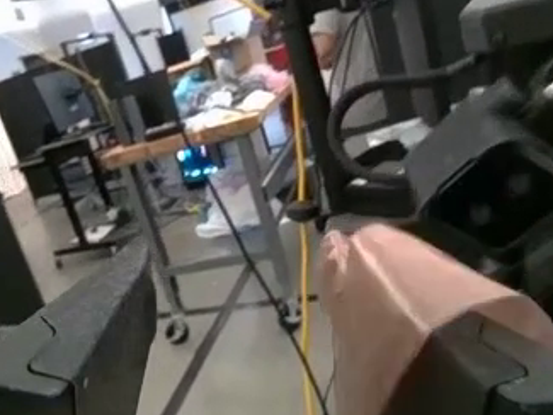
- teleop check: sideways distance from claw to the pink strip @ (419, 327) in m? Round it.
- Right 0.02 m
